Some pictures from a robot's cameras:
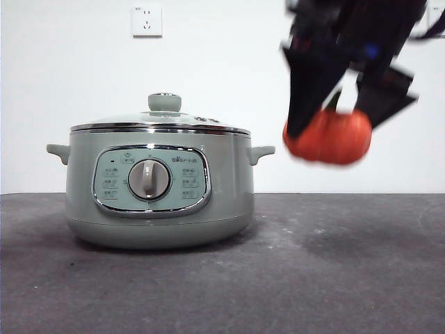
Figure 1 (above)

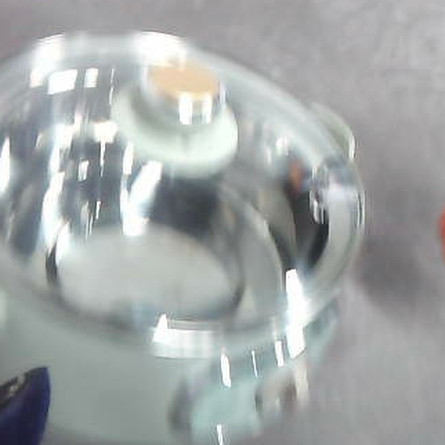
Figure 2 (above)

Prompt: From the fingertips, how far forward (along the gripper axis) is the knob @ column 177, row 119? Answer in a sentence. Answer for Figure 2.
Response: Along where the gripper points, the separation between its tips and the knob @ column 177, row 119 is 214 millimeters.

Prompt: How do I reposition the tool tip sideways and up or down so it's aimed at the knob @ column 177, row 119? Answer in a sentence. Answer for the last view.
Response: To center the knob @ column 177, row 119 on the tool axis, the gripper moves 44 millimeters left and 25 millimeters up.

